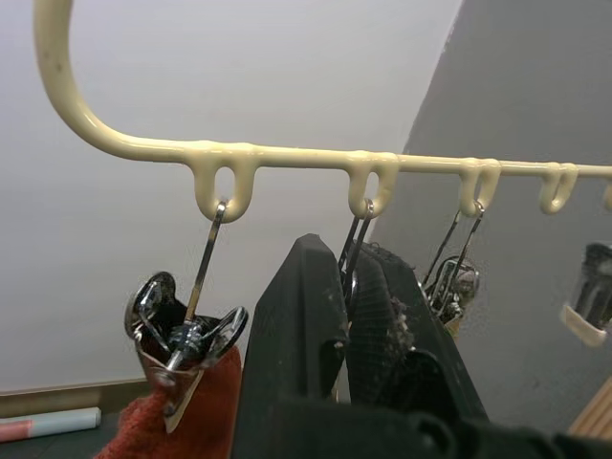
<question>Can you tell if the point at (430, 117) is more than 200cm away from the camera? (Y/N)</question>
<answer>N</answer>
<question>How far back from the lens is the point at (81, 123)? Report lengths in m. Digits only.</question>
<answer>0.084</answer>
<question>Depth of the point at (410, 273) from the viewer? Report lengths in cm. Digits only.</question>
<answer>8.0</answer>
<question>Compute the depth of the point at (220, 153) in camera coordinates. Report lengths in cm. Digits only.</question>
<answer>9.3</answer>
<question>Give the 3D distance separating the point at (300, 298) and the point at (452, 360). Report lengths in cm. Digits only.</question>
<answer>2.8</answer>
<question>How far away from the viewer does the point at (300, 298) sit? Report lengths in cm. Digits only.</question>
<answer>6.9</answer>
